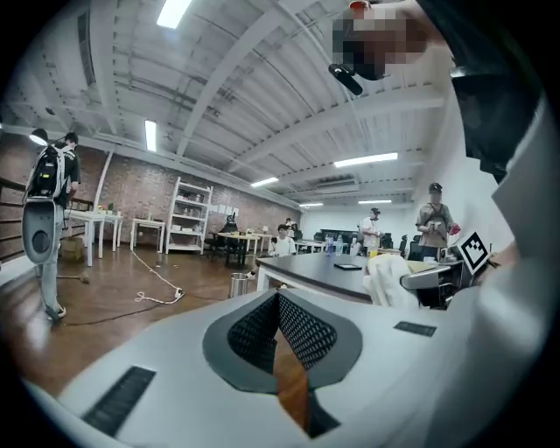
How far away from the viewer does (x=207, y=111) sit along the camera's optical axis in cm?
191.0

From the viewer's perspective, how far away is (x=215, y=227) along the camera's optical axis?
14.289ft

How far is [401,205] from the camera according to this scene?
4464 millimetres

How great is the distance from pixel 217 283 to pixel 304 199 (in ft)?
16.497

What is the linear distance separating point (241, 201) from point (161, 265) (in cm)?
361.5

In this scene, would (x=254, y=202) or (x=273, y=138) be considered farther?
(x=254, y=202)

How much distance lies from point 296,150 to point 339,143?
1098 millimetres

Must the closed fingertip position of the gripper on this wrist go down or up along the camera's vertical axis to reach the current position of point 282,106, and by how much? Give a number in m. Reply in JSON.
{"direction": "up", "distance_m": 2.027}

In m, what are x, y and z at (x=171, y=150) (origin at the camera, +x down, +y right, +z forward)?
(-2.257, -3.370, 3.196)

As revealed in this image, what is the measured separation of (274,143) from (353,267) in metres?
2.744

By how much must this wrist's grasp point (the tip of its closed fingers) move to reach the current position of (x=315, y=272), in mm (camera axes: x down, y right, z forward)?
(217, 193, 561)

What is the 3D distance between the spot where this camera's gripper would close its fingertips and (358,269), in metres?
0.885

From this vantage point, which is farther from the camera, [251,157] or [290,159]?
[290,159]

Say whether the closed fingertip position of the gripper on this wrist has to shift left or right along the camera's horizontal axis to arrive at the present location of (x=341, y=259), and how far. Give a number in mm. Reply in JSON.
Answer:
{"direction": "right", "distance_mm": 584}

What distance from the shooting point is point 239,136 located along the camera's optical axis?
108.42 inches

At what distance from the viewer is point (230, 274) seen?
2.463 meters

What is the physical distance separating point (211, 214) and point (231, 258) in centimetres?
167.8

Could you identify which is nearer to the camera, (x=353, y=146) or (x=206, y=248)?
(x=353, y=146)

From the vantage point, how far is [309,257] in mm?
1081

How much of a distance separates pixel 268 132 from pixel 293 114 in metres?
0.750

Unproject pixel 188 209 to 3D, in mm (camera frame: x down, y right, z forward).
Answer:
(-358, -2509, 3299)

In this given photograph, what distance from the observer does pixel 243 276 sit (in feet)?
5.651

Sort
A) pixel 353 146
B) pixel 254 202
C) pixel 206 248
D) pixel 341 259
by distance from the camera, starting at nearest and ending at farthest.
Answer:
pixel 341 259 → pixel 353 146 → pixel 206 248 → pixel 254 202

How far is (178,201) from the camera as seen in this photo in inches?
125.07

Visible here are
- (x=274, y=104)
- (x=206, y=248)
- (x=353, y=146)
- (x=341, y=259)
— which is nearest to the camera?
(x=341, y=259)

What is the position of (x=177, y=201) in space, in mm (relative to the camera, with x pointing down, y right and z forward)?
(-588, -2870, 3219)

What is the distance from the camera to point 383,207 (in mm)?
4977
